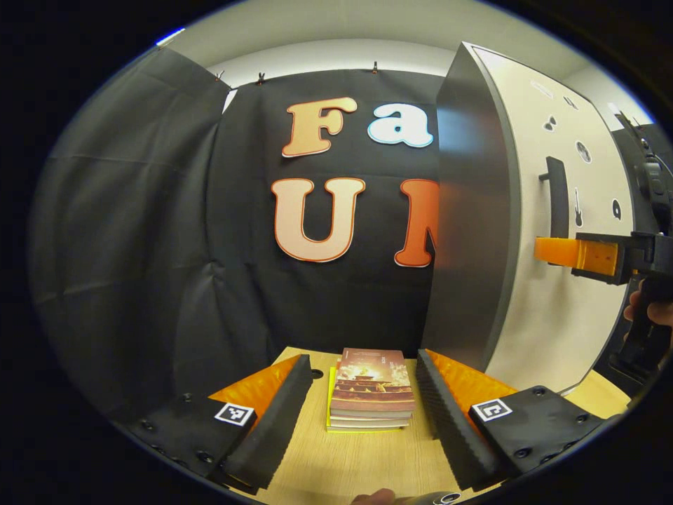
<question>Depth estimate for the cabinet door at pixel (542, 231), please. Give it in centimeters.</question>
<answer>about 19.3 cm</answer>
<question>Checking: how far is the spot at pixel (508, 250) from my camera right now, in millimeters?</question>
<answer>about 215 mm</answer>
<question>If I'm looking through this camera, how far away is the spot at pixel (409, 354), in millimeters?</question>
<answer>about 738 mm</answer>
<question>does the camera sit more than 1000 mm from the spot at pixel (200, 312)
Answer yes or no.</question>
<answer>no</answer>
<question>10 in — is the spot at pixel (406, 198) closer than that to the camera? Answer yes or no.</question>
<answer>no</answer>
